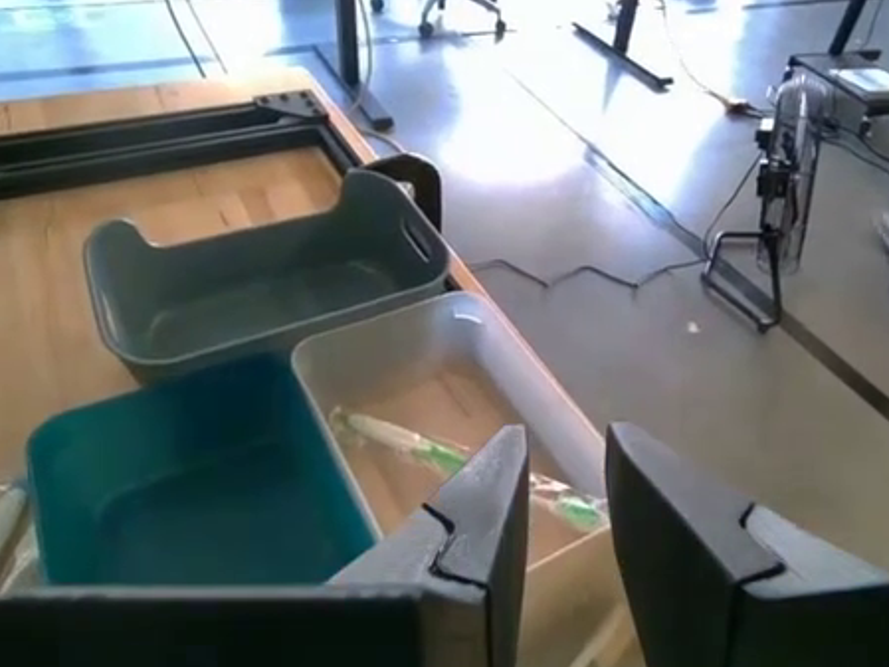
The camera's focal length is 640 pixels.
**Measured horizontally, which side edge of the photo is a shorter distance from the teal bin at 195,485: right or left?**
Left.

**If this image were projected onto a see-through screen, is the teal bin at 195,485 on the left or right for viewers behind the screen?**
Right.

